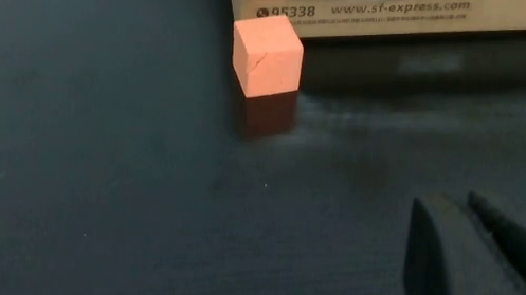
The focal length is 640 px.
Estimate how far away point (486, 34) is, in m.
0.46
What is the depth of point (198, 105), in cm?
40.7
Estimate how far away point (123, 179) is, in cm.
36.1
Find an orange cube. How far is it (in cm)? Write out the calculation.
Pixel: (268, 47)
Edge pixels: (263, 18), (273, 94)
Apparent span = √((273 - 263)² + (94 - 18)²) = 77 px
Physical span ≈ 5.0 cm
Depth = focal length × physical span / apparent span = 640 × 5.0 / 77 = 41.6 cm
